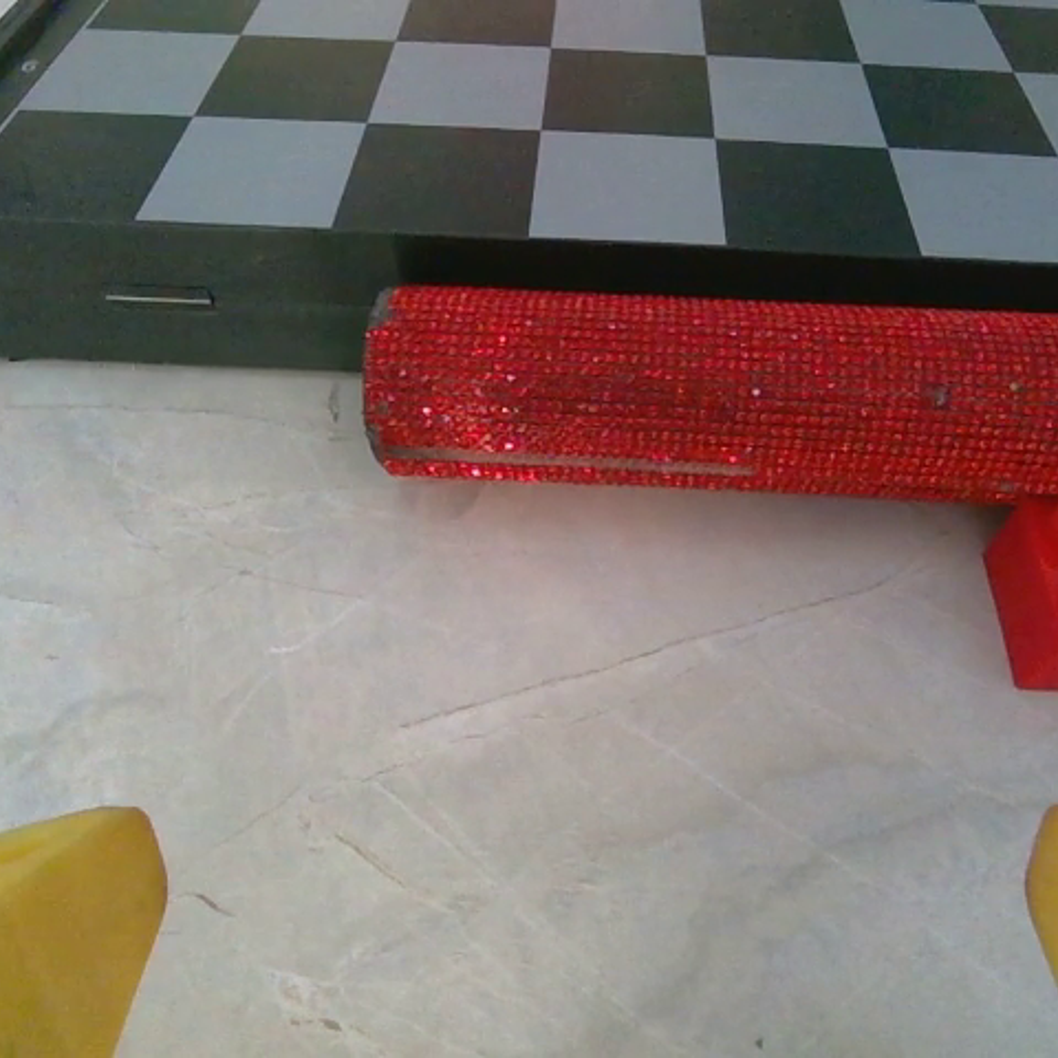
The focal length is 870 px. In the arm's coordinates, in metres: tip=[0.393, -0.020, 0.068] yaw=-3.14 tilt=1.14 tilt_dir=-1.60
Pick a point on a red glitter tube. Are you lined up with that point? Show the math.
Red glitter tube: pixel (821, 397)
Where the gripper would land, going straight down: (576, 969)
Gap right in the image: about 0.043 m
Gap up in the image: about 0.086 m
Image right, in the arm's axes = (cos(yaw), sin(yaw)) = (cos(-3.14), sin(-3.14)) = (-1.000, -0.002)
Image up, in the arm's axes = (-sin(yaw), cos(yaw)) = (0.002, -1.000)
Move = gap right * image right + gap up * image up = 0.043 * (-1.000, -0.002) + 0.086 * (0.002, -1.000) = (-0.043, -0.086) m
Goal = tip + move = (0.393, -0.020) + (-0.043, -0.086) = (0.350, -0.106) m
Length of the move = sqrt((-0.043)^2 + (-0.086)^2) = 0.096 m
Lined up (within 0.02 m)? 0.096 >= 0.02, so no
